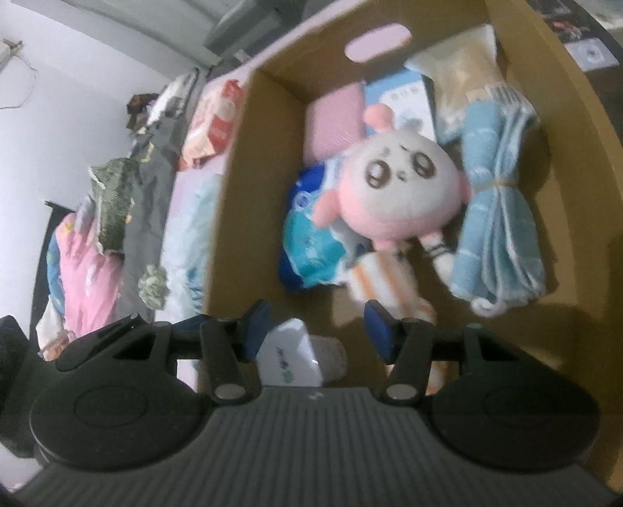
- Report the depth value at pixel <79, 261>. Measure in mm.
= 743
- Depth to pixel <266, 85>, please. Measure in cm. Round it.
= 31
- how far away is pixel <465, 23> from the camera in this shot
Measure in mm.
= 200
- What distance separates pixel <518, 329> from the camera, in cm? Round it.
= 17
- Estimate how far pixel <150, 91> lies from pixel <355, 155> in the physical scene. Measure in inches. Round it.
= 117
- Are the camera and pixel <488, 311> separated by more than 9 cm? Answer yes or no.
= yes
